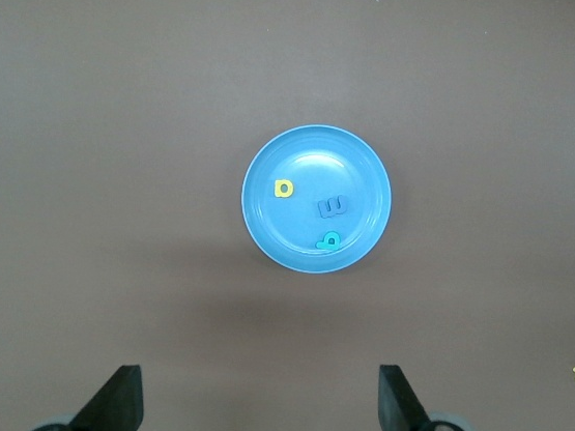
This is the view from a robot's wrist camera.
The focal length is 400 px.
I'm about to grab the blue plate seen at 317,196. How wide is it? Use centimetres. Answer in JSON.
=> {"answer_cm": 19.6}
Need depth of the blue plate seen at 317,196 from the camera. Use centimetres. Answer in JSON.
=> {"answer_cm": 54.8}
